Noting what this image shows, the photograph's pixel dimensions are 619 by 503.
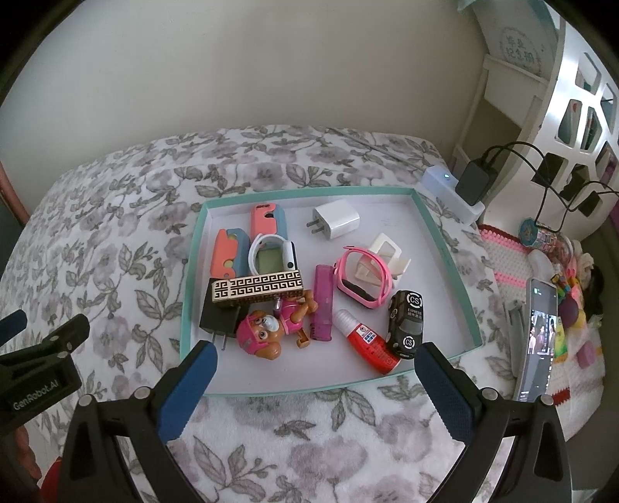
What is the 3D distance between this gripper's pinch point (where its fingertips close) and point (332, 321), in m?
0.096

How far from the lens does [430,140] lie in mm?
485

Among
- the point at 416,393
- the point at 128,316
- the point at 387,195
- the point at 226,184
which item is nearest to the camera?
the point at 416,393

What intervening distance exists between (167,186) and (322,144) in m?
0.297

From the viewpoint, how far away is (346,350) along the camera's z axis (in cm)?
21.7

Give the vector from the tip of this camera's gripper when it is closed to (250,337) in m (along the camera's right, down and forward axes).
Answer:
(-0.054, 0.018, 0.058)

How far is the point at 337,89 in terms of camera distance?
0.409m

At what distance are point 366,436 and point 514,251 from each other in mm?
391

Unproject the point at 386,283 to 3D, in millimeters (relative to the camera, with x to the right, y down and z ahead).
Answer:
(69, 10, 220)

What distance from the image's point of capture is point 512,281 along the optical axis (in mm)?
283

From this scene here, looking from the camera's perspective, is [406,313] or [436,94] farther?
[436,94]

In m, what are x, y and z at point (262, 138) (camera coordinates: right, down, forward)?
(-0.102, -0.269, 0.416)

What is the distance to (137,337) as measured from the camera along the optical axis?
21.2 cm

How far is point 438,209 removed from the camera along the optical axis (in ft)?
1.084

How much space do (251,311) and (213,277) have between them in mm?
52

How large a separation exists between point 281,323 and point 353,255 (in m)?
0.119

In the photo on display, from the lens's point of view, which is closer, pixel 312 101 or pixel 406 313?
pixel 406 313

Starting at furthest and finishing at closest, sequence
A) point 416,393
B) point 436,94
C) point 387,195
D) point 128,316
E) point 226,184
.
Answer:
point 436,94, point 226,184, point 387,195, point 128,316, point 416,393

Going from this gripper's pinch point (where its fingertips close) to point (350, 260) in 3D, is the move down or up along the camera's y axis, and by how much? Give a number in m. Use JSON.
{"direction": "up", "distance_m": 0.051}

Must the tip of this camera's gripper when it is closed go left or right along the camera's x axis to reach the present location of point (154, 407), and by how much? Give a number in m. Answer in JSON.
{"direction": "left", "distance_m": 0.053}

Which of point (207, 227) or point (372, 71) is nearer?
point (207, 227)

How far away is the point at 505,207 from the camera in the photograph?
295mm

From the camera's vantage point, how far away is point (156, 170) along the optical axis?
0.369 meters

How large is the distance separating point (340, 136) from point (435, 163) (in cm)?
20.3

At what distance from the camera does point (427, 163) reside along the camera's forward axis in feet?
1.307

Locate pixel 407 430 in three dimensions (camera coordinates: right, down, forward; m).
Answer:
(0.089, 0.149, 0.177)

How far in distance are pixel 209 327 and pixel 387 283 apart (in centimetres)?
17.1
